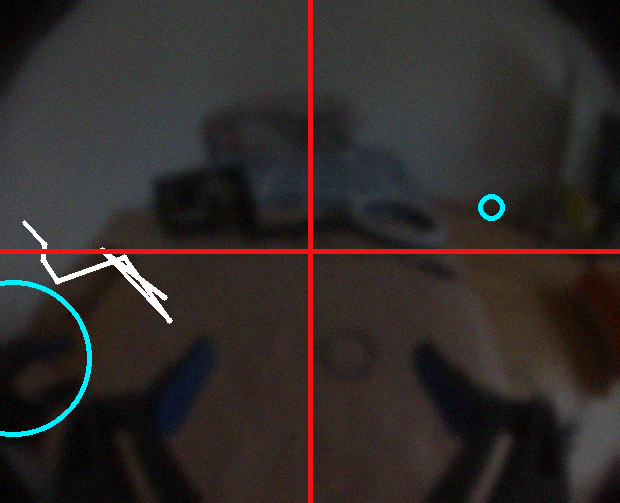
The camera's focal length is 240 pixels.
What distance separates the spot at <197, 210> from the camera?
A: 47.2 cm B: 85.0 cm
A
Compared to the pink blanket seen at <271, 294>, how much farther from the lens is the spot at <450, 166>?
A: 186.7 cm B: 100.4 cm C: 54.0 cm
B
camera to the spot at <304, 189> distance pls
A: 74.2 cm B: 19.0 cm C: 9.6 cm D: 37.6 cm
A
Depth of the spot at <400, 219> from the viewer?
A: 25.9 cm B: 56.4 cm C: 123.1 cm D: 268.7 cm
B
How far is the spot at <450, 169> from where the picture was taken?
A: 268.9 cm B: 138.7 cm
B
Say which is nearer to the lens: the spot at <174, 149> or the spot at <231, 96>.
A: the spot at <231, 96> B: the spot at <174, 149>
B
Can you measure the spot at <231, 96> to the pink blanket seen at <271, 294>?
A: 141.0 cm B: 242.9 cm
A
